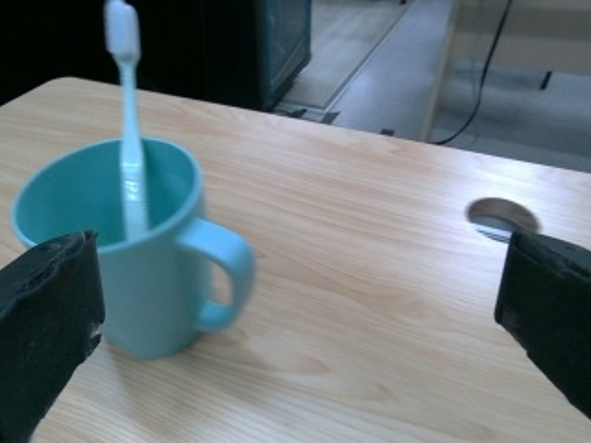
Query: Please compare the spot at 259,150 and the mug at 143,250 and say which is nearer to the camera.
Result: the mug at 143,250
Query: Could you check if the spot at 209,80 is closer to the camera than 300 centimetres?
Result: yes
Query: Is the spot at 133,279 more in the foreground than the spot at 327,347?
Result: yes
Query: How much distance separates the camera from the spot at 143,390?
Result: approx. 21.2 centimetres
Query: please estimate depth for the spot at 536,100
Result: approx. 179.1 centimetres
Query: Tell me how far into the scene the spot at 141,172 sits, measured from the camera.
Result: approx. 20.7 centimetres
Query: Estimate how far the mug at 143,250 lies from the spot at 143,390 in the physical scene.
Result: approx. 9.6 centimetres
